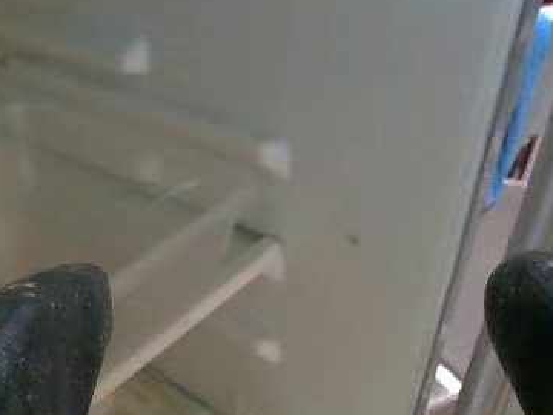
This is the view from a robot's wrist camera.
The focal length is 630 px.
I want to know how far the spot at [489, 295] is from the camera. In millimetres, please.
102 millimetres

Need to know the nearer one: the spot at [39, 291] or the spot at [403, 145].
the spot at [39, 291]

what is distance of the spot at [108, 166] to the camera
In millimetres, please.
353 millimetres

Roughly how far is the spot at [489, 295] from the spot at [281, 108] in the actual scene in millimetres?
183 millimetres

